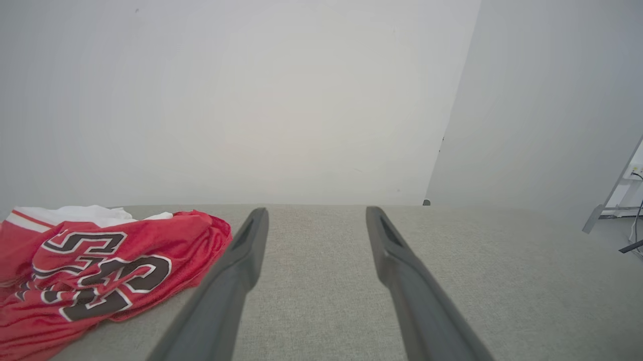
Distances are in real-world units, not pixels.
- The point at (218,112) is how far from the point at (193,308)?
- About 56.5 cm
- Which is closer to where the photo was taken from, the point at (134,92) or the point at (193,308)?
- The point at (193,308)
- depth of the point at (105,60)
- About 46.6 cm
